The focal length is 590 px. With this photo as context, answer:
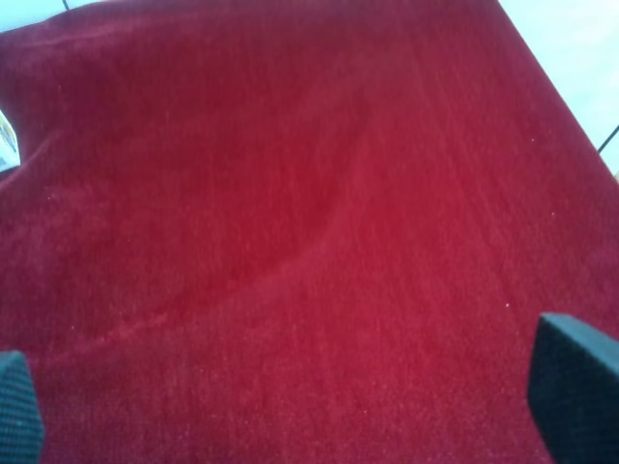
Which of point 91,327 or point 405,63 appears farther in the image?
point 405,63

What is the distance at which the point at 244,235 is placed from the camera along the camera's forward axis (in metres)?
0.46

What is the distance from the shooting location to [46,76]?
0.57 m

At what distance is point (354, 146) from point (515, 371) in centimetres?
22.3

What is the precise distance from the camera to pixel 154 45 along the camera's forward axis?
1.944ft

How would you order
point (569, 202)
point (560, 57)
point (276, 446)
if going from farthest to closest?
point (560, 57) > point (569, 202) > point (276, 446)

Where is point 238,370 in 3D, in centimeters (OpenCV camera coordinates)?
(-5.1, 8.4, 39.4)

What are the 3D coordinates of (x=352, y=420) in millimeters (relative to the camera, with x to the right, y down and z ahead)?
(23, 110, 371)

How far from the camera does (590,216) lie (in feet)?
1.46

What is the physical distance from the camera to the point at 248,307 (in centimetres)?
42.0

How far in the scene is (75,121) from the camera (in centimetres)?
53.9

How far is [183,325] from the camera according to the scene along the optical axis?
0.42 metres

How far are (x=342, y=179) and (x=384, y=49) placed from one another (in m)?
0.16

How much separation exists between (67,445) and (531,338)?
0.997 feet

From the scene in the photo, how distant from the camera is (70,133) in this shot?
53.0 centimetres

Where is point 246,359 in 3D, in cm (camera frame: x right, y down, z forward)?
(-4.6, 7.7, 39.8)

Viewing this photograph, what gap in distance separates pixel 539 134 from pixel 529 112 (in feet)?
0.09

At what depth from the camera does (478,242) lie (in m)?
0.44

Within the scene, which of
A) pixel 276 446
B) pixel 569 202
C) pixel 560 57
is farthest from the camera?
pixel 560 57

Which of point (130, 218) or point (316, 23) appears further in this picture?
point (316, 23)

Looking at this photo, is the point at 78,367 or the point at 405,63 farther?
the point at 405,63

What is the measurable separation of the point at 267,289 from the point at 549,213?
21.9 centimetres

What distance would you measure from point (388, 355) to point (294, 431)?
7.9cm
